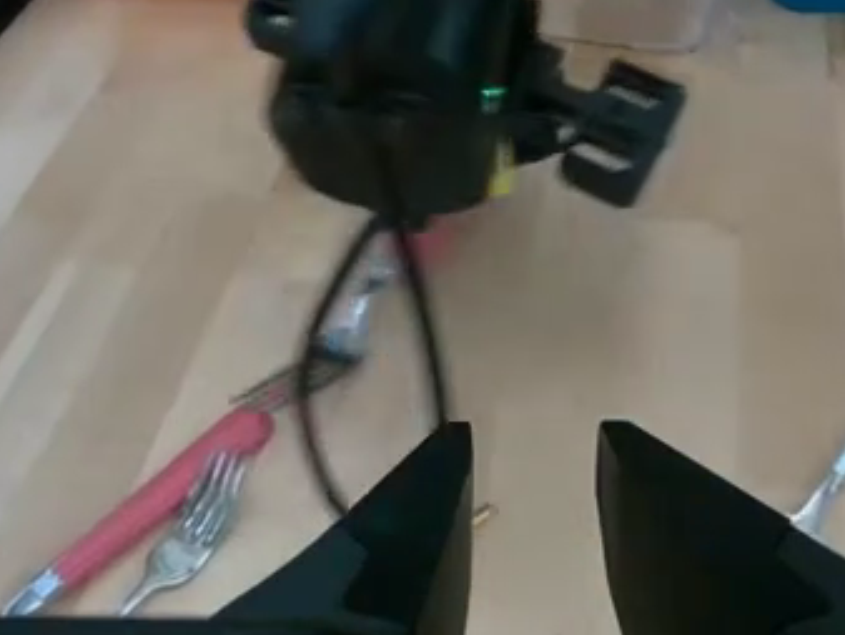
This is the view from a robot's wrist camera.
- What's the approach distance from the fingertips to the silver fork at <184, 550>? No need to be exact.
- 0.16 meters.
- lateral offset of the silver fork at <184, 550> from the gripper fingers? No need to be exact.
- 0.11 meters to the left.
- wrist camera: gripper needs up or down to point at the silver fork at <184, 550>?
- Down.
